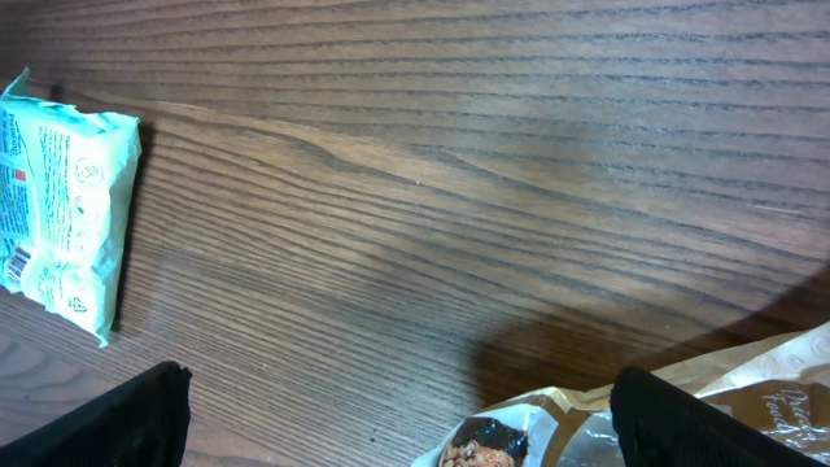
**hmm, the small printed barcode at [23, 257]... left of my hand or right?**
left

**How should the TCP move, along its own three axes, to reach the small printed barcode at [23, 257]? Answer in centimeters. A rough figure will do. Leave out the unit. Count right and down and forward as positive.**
(-21, 4, 13)

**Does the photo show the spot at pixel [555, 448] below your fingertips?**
Yes.

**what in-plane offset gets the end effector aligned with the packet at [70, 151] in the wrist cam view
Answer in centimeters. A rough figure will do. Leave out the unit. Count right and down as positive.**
(-16, -3)

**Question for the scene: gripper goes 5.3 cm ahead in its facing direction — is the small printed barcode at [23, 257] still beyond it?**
Yes.

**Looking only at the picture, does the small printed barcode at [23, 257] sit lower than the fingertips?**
No.

